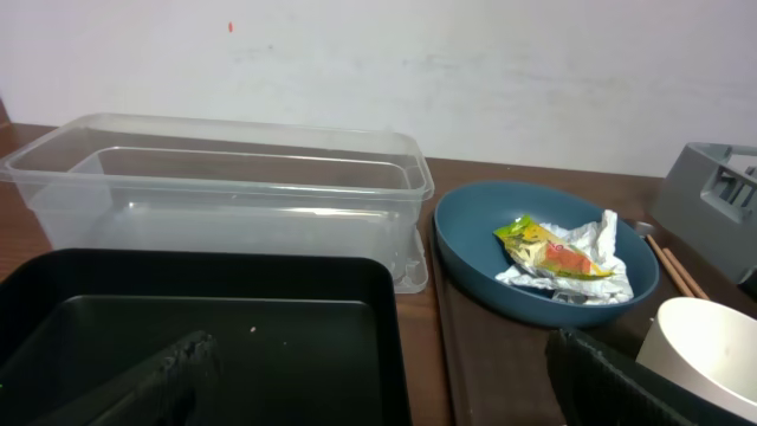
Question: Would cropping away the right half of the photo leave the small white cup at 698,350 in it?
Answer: no

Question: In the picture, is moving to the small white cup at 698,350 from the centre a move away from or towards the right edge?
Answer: towards

